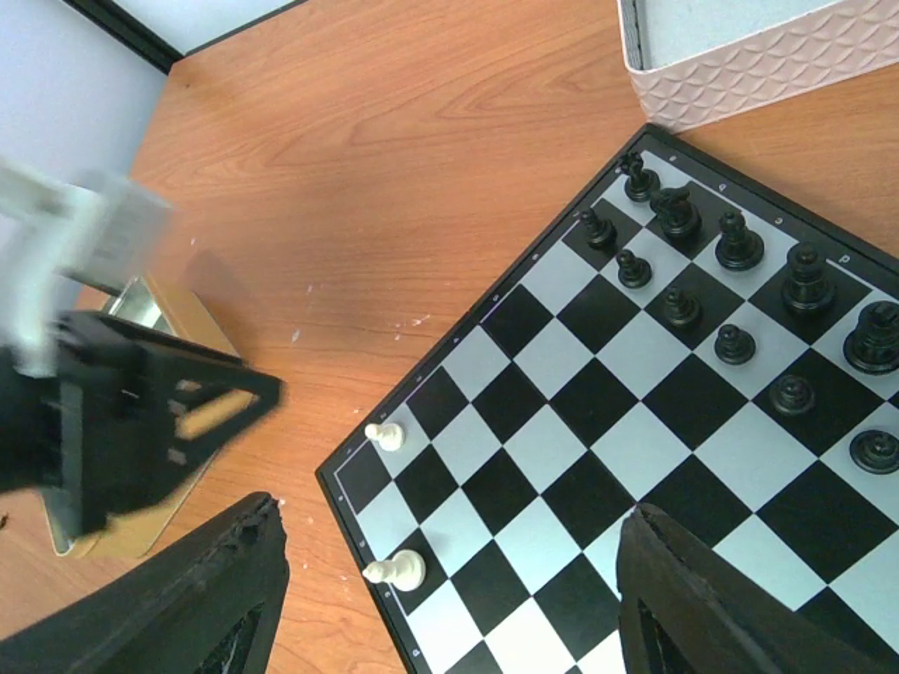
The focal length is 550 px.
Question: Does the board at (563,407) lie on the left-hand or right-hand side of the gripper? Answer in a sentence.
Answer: Aligning the TCP with the board at (563,407) requires a shift to the right.

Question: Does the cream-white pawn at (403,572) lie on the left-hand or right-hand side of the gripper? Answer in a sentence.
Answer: Aligning the TCP with the cream-white pawn at (403,572) requires a shift to the left.

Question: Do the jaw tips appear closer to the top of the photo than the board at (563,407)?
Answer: No.

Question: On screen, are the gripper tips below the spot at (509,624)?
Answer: No.

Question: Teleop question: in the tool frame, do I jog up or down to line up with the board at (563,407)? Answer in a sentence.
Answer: In the end effector's frame, pointing straight at the board at (563,407) requires the gripper to move down.

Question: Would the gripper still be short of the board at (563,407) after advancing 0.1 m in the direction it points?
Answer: Yes

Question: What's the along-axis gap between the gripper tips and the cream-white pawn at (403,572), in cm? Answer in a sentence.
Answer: The cream-white pawn at (403,572) lies ahead of the gripper tips, along the gripper axis, by 11.6 cm.

